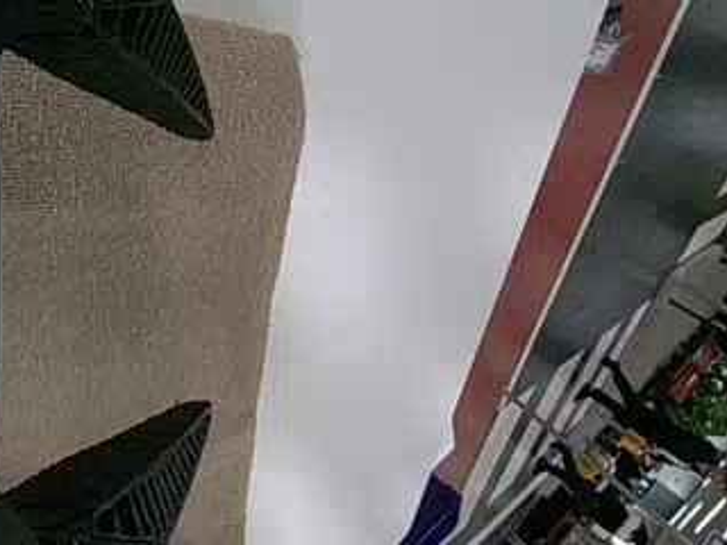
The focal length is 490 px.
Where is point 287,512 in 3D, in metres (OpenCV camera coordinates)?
(-0.083, 0.268, 0.558)

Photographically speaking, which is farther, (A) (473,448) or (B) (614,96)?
(A) (473,448)

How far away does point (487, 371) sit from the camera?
129.14 inches

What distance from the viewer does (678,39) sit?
2.56 m

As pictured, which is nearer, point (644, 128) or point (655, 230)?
point (644, 128)

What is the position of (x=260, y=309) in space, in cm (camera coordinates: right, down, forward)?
(-6.8, 2.5, 33.9)

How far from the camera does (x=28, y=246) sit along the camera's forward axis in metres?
0.23

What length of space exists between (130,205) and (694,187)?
17.333 feet

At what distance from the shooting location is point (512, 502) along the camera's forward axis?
612.7cm

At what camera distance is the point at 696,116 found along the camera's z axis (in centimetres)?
339.0

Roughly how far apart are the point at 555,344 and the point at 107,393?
4012 millimetres

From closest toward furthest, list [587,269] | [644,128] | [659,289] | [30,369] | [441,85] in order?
1. [30,369]
2. [441,85]
3. [644,128]
4. [587,269]
5. [659,289]

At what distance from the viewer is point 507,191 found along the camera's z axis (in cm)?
50.6

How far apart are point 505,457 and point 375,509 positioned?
4.41 m

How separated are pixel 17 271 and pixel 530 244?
2731mm

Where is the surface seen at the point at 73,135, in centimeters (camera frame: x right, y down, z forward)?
(-12.3, -5.9, 22.1)

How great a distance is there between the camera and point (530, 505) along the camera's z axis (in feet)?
23.87

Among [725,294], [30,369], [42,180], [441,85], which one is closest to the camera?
[42,180]

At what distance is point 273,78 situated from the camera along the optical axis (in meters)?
0.26

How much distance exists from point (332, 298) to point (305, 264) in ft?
0.18

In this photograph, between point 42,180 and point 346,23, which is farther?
point 346,23

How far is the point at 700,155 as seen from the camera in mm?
3988

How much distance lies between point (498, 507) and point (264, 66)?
6351 millimetres
